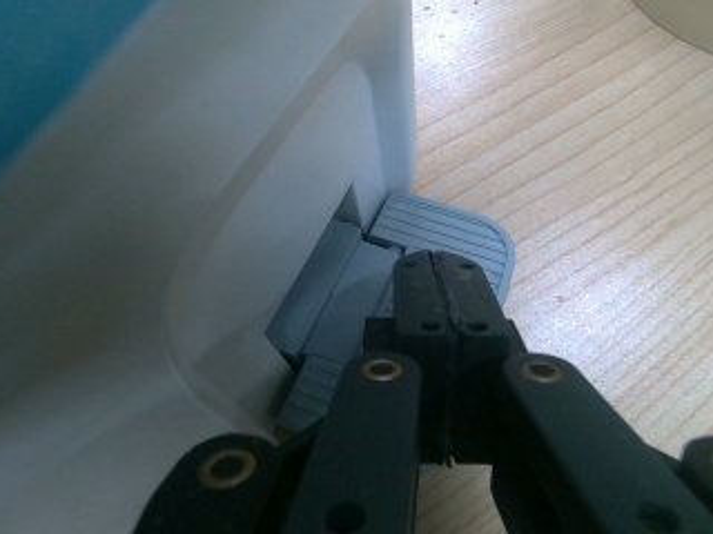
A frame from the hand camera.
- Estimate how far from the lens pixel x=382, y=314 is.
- 9.7 cm.
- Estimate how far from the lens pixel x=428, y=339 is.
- 7.4 cm.
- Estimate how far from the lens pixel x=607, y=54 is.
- 16.7 cm.
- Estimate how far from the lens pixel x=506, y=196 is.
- 14.2 cm.
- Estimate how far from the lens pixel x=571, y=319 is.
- 12.0 cm.
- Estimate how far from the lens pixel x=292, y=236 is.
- 9.6 cm.
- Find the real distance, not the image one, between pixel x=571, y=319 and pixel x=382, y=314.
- 5.5 cm.
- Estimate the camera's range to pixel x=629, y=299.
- 12.0 cm.
